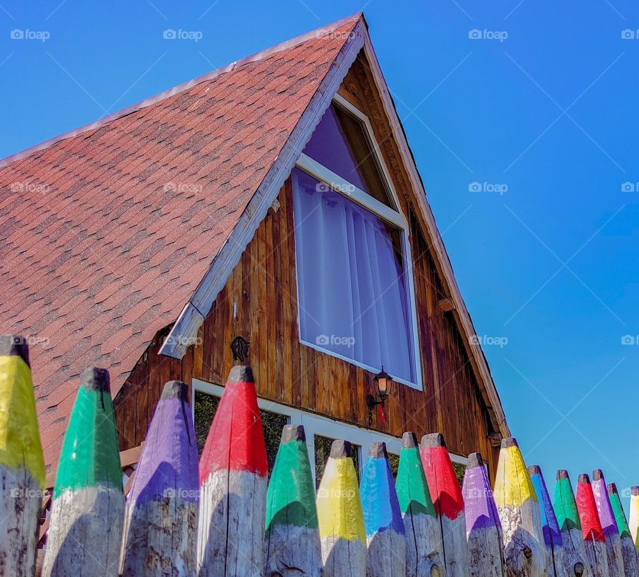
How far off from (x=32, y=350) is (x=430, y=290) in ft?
15.4

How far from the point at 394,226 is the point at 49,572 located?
22.0 feet

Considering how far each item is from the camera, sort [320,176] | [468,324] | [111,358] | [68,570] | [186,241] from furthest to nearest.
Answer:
[468,324] → [320,176] → [186,241] → [111,358] → [68,570]

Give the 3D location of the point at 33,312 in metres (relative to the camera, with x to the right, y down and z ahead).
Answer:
(-2.02, 0.17, 5.99)

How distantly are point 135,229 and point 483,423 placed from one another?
15.2 ft

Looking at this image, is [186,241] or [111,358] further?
[186,241]

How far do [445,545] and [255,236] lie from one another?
12.5ft

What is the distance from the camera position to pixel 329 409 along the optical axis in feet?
22.7

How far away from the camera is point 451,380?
888 centimetres

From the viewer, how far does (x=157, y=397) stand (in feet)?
17.7

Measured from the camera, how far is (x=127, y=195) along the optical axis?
7262mm

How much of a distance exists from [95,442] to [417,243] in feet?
22.4

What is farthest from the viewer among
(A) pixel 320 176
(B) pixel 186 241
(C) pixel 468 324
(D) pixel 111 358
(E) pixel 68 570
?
(C) pixel 468 324

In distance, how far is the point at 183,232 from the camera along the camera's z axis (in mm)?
6053

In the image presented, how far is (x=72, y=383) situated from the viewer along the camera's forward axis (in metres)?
4.79

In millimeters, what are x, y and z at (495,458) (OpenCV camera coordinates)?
(1937, 1878, 9345)

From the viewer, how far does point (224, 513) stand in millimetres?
2630

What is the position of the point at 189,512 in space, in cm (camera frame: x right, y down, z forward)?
(-37, 65, 245)

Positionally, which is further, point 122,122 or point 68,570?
point 122,122

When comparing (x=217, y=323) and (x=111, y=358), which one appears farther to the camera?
(x=217, y=323)

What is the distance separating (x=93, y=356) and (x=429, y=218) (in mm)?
4660

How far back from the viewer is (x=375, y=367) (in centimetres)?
771

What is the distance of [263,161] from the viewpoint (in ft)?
20.7
